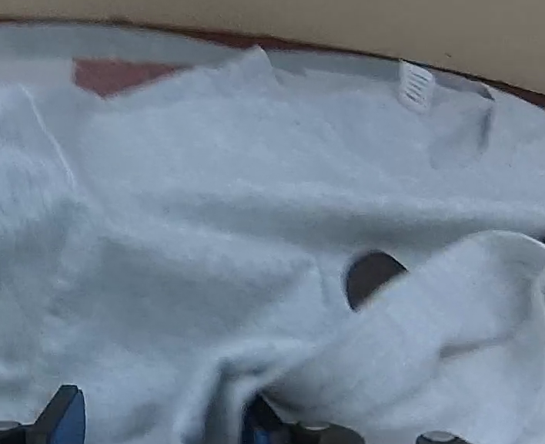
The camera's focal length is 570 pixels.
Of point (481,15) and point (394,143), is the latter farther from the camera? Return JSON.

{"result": false}

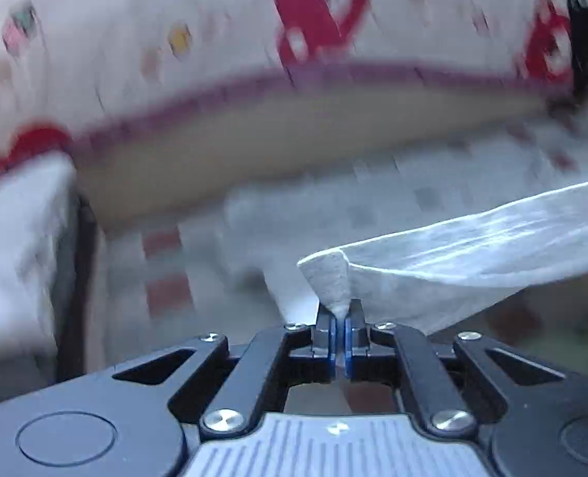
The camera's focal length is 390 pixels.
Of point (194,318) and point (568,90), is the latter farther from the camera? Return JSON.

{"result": true}

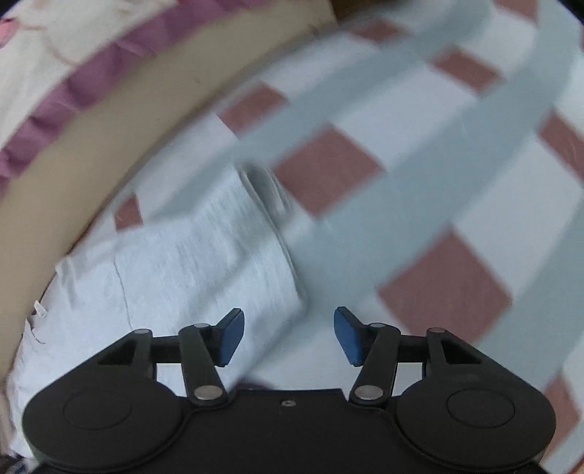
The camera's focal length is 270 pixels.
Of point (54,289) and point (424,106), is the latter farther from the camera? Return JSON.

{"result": false}

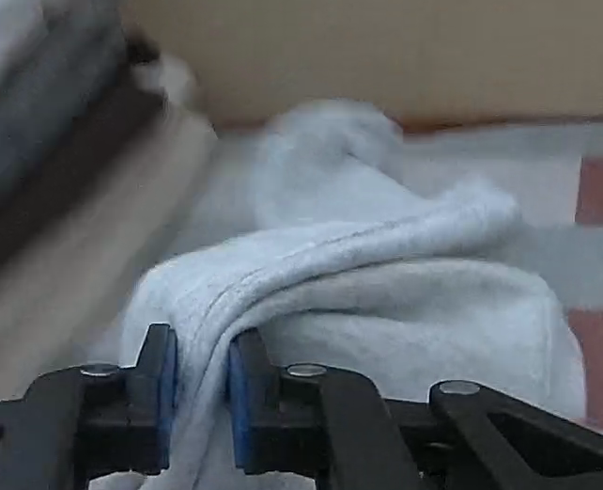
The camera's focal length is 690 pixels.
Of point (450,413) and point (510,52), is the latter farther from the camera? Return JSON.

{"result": true}

